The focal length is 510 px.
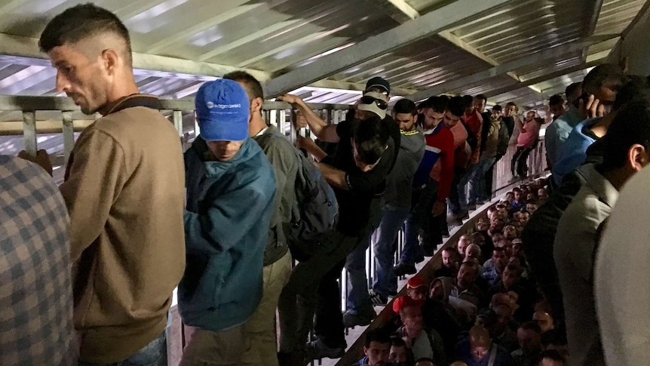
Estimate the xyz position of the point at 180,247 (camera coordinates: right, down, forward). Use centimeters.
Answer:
(-37, 17, 132)

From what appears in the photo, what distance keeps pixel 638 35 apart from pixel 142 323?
5.95 m

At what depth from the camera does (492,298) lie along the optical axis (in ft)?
12.1

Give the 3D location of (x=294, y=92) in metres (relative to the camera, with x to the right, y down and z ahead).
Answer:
(-0.21, -0.64, 3.57)

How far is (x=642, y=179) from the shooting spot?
775 millimetres

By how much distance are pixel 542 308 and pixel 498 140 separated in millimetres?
2939

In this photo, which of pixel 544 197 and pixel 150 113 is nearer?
pixel 150 113

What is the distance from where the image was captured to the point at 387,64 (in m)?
3.98

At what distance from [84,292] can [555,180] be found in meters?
2.61

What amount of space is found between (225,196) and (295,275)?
42.1 inches

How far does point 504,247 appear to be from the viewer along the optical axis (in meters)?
4.68

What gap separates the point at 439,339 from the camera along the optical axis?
10.7ft

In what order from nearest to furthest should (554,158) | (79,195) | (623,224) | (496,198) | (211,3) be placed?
(623,224) < (79,195) < (211,3) < (554,158) < (496,198)

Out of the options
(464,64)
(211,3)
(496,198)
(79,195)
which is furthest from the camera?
(496,198)

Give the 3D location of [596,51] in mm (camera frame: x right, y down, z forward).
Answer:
(5019, -2429, 9406)

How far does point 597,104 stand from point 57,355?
2.81 metres

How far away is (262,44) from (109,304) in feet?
5.25

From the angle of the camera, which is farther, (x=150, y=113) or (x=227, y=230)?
(x=227, y=230)

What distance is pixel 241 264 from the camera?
1.68m

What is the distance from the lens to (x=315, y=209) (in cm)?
223

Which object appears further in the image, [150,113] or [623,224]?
[150,113]

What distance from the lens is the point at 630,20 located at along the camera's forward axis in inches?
257

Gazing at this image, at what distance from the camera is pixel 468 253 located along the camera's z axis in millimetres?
4688
